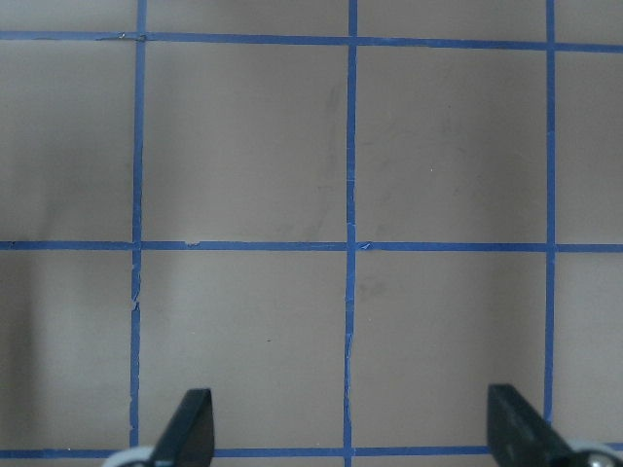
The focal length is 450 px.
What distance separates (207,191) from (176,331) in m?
0.16

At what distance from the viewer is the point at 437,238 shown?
0.53 m

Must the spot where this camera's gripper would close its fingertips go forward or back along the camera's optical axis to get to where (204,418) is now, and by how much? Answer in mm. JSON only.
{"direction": "back", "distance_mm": 24}

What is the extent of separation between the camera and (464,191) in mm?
527

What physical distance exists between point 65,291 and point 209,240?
0.17 meters

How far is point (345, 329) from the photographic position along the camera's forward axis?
522mm

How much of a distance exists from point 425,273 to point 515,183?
150mm

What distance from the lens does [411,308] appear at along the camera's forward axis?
0.53 metres

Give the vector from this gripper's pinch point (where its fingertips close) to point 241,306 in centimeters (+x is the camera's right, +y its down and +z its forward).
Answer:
(-9.3, 2.4, 35.6)

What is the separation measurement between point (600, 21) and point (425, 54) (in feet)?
0.70

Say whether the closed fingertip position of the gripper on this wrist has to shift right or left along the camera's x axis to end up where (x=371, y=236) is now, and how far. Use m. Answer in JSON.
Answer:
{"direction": "right", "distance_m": 0.055}

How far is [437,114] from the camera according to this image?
526 millimetres

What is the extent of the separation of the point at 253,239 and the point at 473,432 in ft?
1.12

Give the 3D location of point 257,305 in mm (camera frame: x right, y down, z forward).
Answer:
(-63, 80, 518)

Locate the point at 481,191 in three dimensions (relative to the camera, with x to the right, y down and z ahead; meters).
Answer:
(0.197, -0.051, 0.528)

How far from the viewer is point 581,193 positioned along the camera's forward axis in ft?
1.75

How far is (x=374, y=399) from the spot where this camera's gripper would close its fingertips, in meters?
0.39

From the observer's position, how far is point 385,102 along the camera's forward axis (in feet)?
1.72

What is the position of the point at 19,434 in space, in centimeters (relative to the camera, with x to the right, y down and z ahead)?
(-33.1, 22.5, 50.7)

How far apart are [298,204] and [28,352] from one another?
347 millimetres

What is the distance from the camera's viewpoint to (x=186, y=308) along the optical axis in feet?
1.69

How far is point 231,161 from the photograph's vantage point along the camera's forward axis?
20.33 inches
